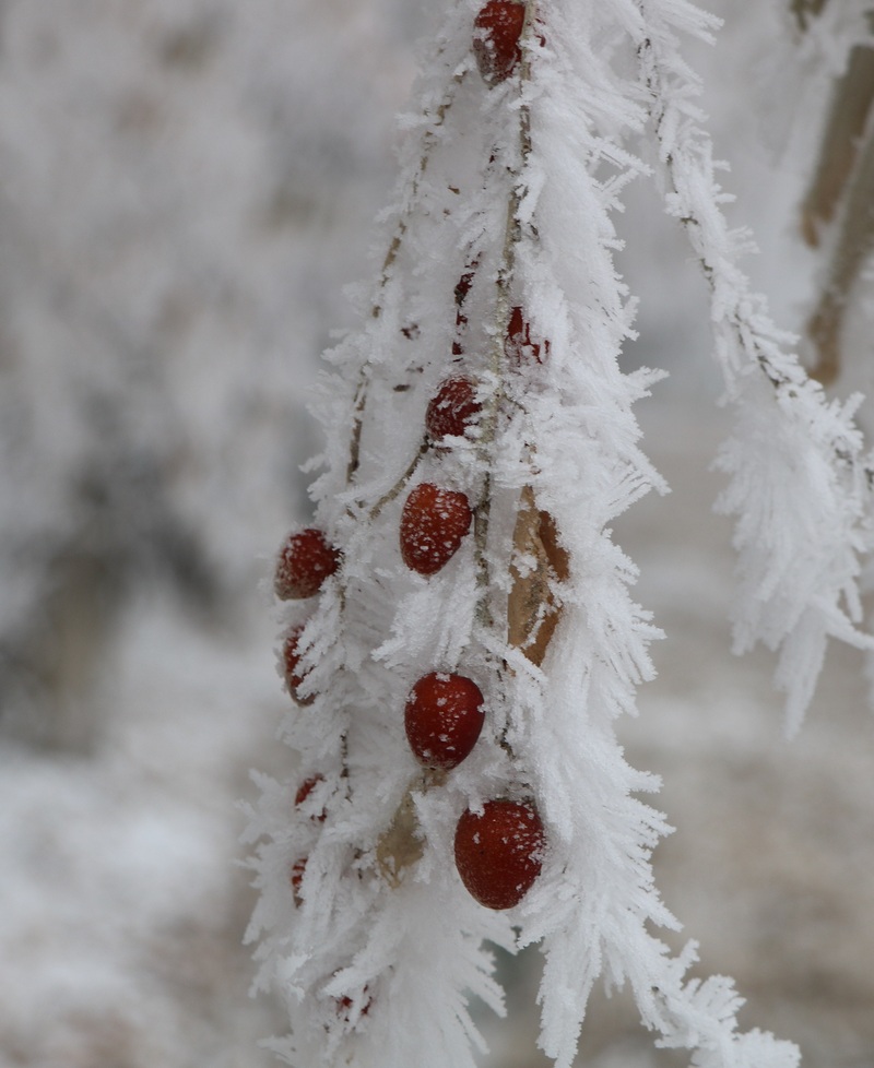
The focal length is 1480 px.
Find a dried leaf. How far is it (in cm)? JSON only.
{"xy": [533, 580], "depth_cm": 15.9}
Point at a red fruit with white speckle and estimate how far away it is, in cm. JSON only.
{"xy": [499, 852], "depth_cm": 15.4}
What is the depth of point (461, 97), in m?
0.179
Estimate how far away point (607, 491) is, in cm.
16.0
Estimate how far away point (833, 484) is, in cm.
19.0
